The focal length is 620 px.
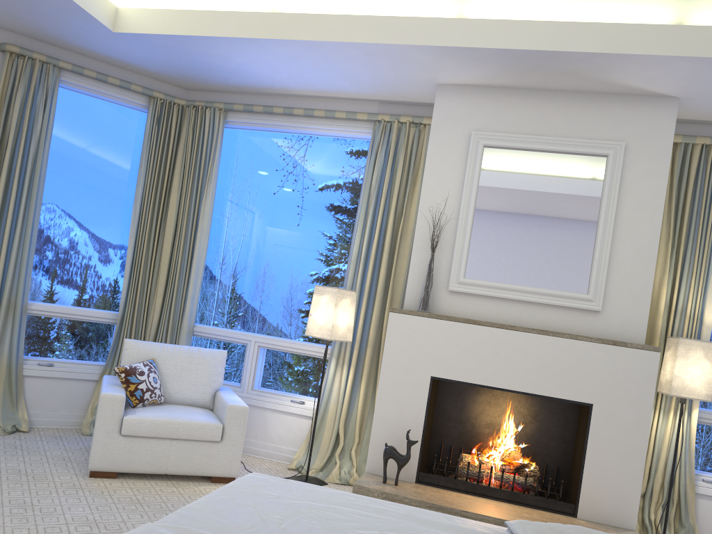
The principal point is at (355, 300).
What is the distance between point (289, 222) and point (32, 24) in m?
1.96

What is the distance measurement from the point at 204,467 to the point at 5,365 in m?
1.58

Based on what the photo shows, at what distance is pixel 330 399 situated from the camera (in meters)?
4.06

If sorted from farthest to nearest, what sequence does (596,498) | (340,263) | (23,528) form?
(340,263) → (596,498) → (23,528)

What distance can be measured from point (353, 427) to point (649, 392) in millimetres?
1766

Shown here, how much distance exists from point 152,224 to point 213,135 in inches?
30.4

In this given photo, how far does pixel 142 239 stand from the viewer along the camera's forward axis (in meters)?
4.36

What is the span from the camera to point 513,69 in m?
3.34

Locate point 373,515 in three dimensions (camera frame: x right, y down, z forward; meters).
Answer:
(0.05, 0.59, 1.70)

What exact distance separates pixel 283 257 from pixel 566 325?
1.97m

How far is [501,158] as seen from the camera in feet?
11.7

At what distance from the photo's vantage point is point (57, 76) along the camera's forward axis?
4.01m

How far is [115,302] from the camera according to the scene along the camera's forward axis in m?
4.40

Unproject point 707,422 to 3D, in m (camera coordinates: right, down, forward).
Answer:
(2.05, 0.71, 3.59)

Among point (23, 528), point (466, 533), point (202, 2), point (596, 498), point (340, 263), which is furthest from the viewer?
point (340, 263)

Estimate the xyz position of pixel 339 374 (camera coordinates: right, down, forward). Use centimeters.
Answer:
(-11, 49, 407)

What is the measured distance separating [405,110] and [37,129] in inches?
93.8

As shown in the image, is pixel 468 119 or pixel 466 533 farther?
pixel 468 119

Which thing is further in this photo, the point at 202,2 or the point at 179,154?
the point at 179,154

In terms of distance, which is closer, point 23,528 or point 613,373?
point 23,528

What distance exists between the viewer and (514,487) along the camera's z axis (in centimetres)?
345

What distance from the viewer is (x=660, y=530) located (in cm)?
347

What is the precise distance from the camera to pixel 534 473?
11.7 feet
